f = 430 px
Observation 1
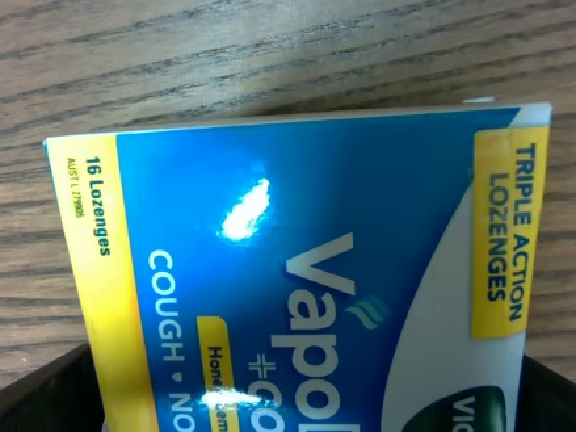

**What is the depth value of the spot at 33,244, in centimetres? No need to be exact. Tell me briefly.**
11 centimetres, roughly.

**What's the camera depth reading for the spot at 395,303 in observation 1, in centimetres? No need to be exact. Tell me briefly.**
I'd estimate 7 centimetres.

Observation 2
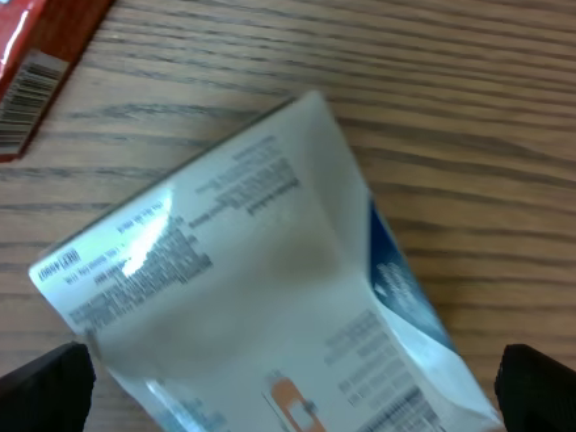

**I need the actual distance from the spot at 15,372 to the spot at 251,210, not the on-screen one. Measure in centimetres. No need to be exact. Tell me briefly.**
6 centimetres

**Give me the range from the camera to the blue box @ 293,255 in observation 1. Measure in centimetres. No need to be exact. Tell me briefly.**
Its depth is about 7 centimetres.

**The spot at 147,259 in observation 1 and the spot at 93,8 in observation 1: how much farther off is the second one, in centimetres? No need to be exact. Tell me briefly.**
Around 2 centimetres, I think.

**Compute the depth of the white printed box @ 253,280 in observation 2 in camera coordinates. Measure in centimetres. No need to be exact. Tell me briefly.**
Estimated at 10 centimetres.

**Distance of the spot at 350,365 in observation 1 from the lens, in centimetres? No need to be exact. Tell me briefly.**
Around 7 centimetres.

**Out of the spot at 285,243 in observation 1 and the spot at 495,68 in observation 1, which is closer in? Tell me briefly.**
The spot at 285,243 in observation 1 sits closer.

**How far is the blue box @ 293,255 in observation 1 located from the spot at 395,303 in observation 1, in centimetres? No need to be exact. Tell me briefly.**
Around 2 centimetres.

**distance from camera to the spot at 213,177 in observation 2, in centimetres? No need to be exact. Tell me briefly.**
It's 10 centimetres away.

